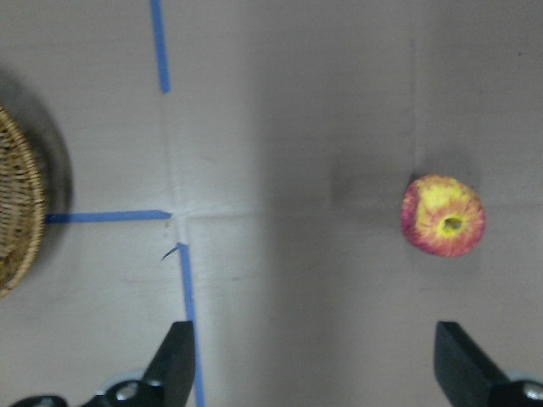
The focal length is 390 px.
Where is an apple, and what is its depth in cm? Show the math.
Pixel: (444, 218)
Endpoints: (435, 255), (451, 177)
Size in pixels = sqrt((451 - 435)**2 + (255 - 177)**2) = 80 px
Physical size ~ 7.4 cm
Distance = focal length * physical size / size in pixels = 390 * 7.4 / 80 = 36.1 cm
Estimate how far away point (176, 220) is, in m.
0.43
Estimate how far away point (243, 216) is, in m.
0.42
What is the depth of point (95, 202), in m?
0.43
